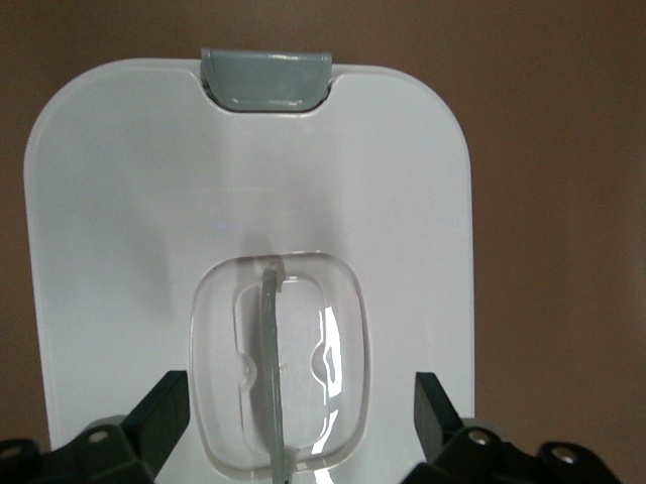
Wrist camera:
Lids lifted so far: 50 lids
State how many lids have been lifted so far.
50 lids

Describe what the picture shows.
A white plastic lid or container with rounded corners, a grey clip at its top edge and a grey bar over a clear recessed panel sits on a brown surface, with two black gripper fingers at the bottom of the view.

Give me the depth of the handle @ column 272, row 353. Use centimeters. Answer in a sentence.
The distance from the camera to the handle @ column 272, row 353 is 21.2 cm.

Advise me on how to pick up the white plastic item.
Grip the raised grey bar in the middle firmly and lift slowly, keeping it level in case something is inside.

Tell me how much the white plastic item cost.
Can't tell from the photo.

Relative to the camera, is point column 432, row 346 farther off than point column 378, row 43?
nope

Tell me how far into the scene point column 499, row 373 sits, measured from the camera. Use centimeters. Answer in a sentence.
The depth of point column 499, row 373 is 42.1 cm.

